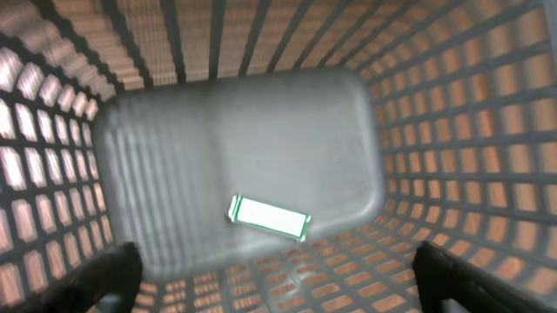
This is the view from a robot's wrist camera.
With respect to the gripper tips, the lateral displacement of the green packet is 3 cm to the left.
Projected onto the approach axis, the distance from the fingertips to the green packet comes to 22 cm.
